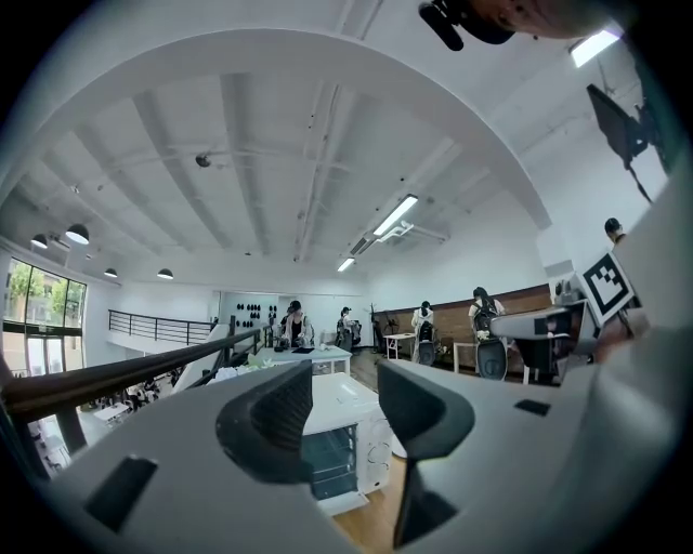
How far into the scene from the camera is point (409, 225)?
2.801 meters

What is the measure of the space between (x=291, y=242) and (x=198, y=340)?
4856 mm

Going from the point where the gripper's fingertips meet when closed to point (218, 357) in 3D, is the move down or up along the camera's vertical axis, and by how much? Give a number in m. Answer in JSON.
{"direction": "down", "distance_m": 2.301}

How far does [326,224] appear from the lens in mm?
4089

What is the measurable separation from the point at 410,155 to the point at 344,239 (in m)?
3.036

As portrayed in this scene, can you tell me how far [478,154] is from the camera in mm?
1797

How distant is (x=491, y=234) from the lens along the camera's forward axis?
250.7cm

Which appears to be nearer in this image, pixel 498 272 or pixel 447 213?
pixel 498 272

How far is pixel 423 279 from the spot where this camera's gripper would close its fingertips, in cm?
444.4

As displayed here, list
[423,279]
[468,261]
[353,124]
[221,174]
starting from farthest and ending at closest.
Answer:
[423,279]
[468,261]
[221,174]
[353,124]

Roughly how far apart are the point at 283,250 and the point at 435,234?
4811 mm

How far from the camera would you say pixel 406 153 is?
2.073 metres

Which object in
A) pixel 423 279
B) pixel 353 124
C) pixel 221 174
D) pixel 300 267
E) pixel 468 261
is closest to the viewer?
pixel 353 124

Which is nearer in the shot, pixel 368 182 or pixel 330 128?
pixel 330 128

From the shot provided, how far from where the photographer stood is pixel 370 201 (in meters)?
3.222

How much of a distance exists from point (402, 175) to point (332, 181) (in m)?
1.224

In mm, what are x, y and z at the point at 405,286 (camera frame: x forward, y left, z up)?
(4614, -1738, -283)

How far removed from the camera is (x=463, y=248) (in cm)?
307.4

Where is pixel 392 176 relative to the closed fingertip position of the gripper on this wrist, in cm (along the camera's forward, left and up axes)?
(245.2, -81.0, 179.6)

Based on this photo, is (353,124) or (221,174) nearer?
(353,124)

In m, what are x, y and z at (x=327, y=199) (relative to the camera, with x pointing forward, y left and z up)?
(3.191, 0.370, 1.583)

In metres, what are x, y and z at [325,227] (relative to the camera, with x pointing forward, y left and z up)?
(4.238, 0.535, 1.293)

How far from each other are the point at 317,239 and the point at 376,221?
6.504 feet

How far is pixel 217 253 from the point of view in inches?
203.34

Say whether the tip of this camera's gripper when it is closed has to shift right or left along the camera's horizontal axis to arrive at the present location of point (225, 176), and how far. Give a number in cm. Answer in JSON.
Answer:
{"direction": "left", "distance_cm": 225.2}

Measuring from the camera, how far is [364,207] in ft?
11.136

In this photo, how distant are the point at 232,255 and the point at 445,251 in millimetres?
6768
